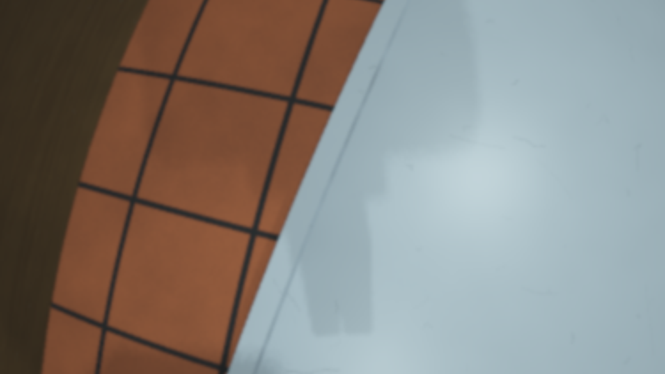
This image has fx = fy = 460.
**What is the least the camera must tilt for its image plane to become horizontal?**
11 degrees

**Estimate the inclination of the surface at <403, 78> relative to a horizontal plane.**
0 degrees

